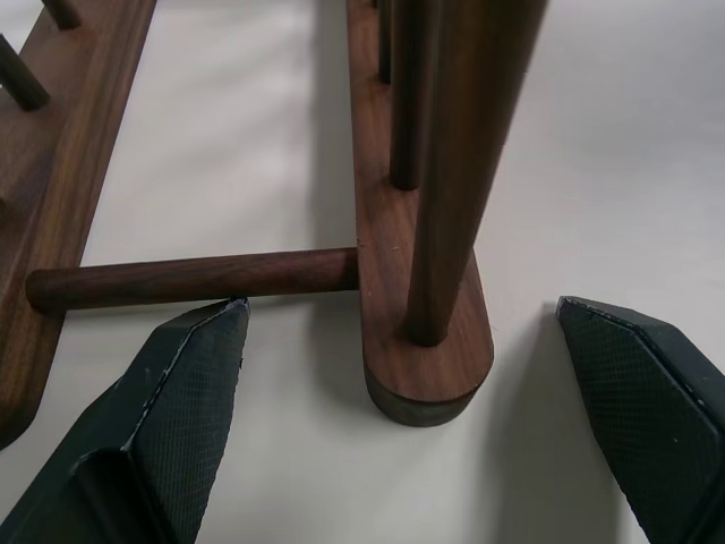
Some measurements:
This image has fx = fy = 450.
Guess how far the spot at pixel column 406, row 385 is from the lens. 7.9 cm.
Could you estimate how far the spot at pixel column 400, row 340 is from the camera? 8.2 cm.
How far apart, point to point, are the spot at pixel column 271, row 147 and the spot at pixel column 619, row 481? 12.0 cm.
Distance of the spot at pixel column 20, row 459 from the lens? 9.2 cm.
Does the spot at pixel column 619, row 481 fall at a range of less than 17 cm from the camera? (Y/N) Y.
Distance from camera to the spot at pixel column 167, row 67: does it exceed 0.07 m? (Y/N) Y.
